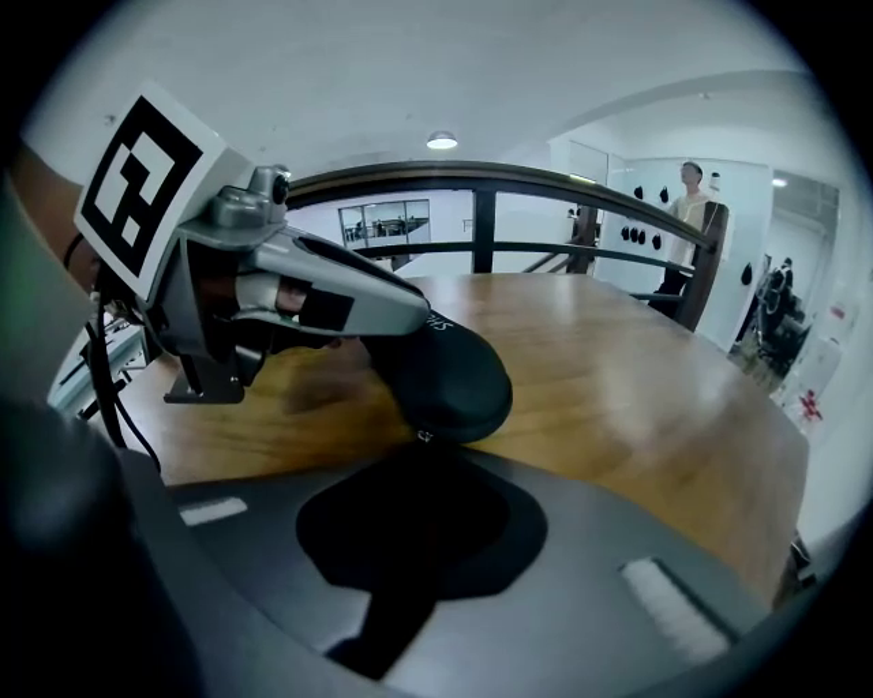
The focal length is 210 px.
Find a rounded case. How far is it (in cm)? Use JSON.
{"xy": [444, 375], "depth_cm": 10.8}
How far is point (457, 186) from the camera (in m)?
0.480
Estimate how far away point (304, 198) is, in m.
0.443
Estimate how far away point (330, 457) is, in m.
0.110
